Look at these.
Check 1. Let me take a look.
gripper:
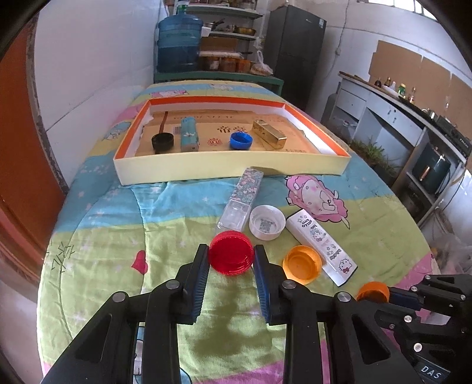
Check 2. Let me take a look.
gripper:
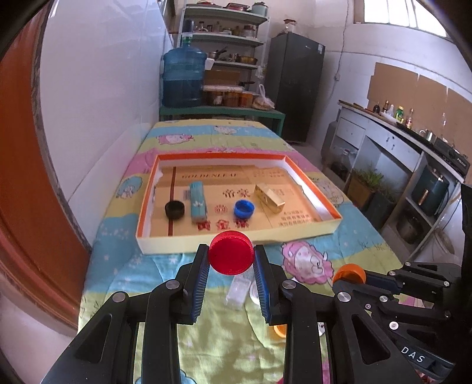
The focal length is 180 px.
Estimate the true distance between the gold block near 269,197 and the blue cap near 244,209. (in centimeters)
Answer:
4.7
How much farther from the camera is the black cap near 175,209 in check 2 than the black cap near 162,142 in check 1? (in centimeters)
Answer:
4.6
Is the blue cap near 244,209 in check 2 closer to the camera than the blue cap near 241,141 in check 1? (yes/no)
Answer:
No
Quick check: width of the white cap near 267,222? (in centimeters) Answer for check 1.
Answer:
3.2
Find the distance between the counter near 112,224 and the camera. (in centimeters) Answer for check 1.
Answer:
13.5
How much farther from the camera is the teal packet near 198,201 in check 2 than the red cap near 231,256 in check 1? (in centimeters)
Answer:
15.6
